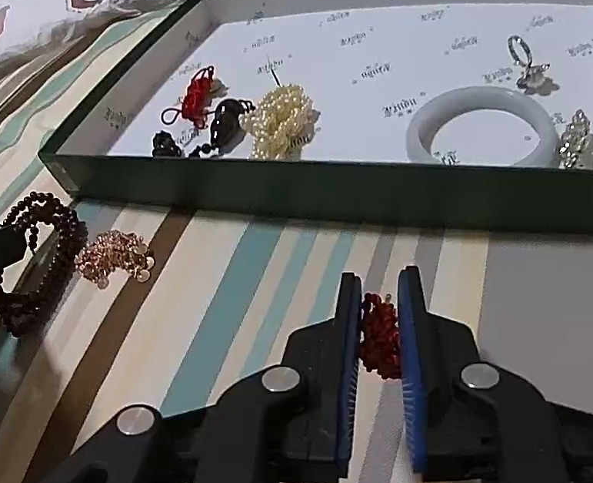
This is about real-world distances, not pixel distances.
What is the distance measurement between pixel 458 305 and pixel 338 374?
8.9cm

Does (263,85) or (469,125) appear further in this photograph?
(263,85)

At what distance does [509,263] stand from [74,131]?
25.8cm

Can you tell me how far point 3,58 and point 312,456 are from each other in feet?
2.296

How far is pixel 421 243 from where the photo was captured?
0.178 meters

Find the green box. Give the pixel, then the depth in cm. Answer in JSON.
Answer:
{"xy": [391, 195], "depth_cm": 17.1}

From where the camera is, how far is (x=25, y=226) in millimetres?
222

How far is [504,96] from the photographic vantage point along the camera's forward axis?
20.3 centimetres

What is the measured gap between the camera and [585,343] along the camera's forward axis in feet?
0.429

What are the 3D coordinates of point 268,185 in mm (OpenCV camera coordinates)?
(-11, -23, 191)

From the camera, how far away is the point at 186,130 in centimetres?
27.7

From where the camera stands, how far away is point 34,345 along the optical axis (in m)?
0.202

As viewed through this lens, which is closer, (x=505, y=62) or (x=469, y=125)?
(x=469, y=125)

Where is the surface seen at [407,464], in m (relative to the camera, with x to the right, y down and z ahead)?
(0.030, 0.068, 0.128)

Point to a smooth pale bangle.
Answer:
(480, 129)

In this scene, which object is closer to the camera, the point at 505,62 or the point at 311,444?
the point at 311,444

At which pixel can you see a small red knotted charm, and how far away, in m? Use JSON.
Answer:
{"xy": [380, 333], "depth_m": 0.115}

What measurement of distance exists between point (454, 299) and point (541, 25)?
0.205 m

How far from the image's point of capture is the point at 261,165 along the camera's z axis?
18.2 centimetres

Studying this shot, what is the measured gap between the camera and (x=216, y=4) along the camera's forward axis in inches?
14.22
